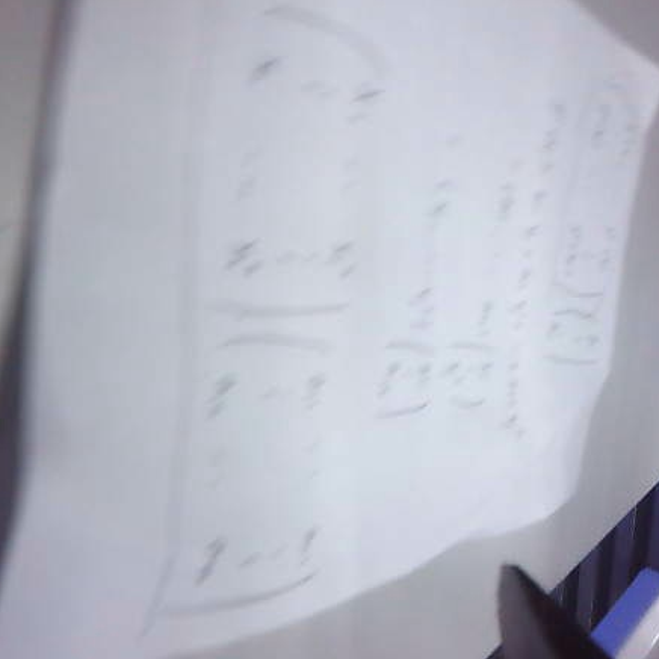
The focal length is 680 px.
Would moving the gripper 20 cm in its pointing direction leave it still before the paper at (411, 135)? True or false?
False.

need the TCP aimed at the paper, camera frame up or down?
Up.

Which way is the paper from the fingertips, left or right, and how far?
Right by 4.1 cm.

